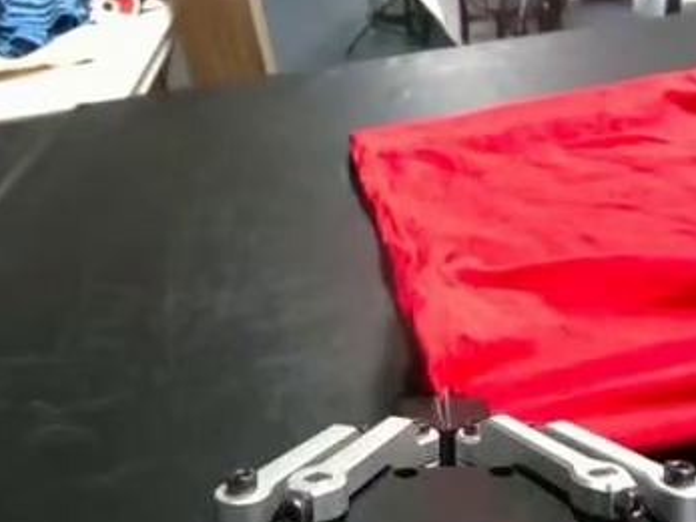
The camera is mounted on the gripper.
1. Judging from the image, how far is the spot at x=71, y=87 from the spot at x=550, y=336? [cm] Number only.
62.2
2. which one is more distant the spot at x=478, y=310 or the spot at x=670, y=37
spot at x=670, y=37
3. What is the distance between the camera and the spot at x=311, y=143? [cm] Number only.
48.4
